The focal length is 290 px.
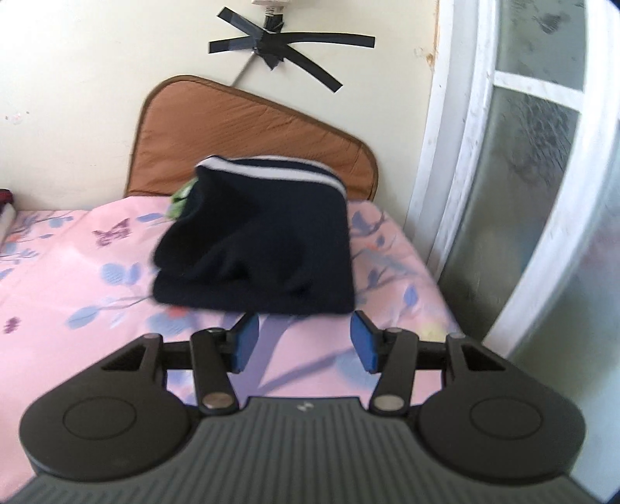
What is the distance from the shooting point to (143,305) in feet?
0.73

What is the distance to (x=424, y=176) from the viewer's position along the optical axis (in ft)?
1.27

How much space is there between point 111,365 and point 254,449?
0.171 feet

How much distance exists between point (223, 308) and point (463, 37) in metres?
0.45

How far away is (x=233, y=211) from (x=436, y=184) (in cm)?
30.0

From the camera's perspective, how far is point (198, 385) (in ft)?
0.20

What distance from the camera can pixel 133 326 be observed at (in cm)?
20.4

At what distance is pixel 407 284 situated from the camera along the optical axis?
0.27m

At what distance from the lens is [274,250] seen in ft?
0.74

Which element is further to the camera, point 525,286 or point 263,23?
point 263,23

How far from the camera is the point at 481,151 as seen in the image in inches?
12.74

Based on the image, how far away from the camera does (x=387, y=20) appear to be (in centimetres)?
27.6

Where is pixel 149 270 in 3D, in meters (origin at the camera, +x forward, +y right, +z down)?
(0.258, -0.151, 0.015)

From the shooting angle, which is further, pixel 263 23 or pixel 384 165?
pixel 384 165

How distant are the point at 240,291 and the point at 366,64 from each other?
315 mm

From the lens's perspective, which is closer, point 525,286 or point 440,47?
point 525,286

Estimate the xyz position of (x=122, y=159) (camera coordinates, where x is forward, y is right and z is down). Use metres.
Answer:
(0.348, -0.263, -0.139)

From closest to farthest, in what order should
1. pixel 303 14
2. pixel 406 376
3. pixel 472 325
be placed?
pixel 406 376 → pixel 303 14 → pixel 472 325

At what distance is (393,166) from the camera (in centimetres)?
38.5

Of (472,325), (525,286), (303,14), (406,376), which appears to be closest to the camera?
(406,376)

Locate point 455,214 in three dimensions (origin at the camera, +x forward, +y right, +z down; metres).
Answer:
(0.391, 0.227, -0.060)

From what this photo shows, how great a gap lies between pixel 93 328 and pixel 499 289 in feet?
1.42

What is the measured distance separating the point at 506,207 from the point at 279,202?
0.874 ft
